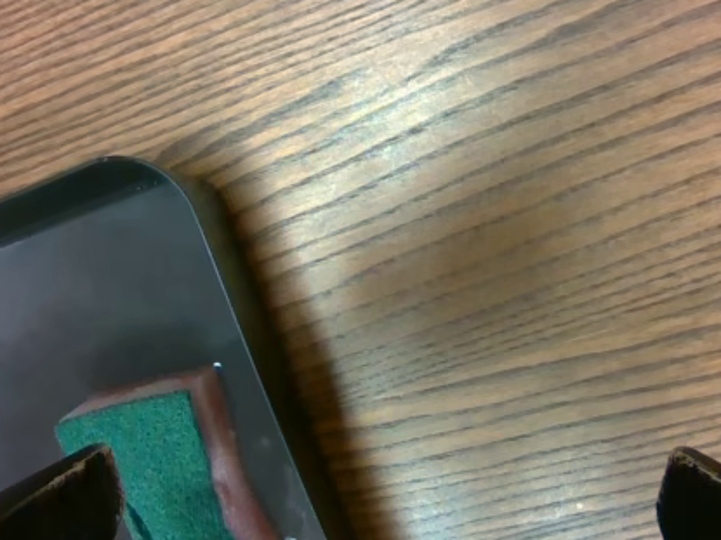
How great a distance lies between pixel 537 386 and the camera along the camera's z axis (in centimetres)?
21.2

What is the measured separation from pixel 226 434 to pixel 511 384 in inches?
4.44

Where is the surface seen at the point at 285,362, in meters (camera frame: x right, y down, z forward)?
(-0.029, 0.036, 0.225)

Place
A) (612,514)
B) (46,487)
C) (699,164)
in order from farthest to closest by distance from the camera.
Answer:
(612,514) → (699,164) → (46,487)

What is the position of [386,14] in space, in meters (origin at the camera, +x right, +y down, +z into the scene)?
(0.009, -0.088, 0.193)

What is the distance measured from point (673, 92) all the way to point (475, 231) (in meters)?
0.081

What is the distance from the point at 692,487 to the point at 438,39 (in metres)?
0.159

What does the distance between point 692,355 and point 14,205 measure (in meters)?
0.248

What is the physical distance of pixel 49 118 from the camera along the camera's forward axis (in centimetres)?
21.9

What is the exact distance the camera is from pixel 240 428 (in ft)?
0.755

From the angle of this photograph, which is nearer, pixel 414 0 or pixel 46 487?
pixel 46 487

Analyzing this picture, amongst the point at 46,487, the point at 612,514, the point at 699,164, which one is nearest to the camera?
the point at 46,487

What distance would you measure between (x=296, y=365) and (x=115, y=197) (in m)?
0.094

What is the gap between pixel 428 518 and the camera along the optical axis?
23.0cm

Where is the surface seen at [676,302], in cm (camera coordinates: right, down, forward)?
(11.5, 1.2, 19.8)

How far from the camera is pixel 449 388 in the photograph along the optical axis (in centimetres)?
21.8

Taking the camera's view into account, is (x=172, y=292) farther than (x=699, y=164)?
Yes

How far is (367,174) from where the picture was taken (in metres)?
0.206

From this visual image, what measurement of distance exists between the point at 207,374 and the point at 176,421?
24mm

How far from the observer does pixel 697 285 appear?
196 mm

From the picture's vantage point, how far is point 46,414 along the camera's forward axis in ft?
0.796

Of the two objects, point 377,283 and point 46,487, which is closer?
point 46,487

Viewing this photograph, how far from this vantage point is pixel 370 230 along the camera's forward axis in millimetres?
210
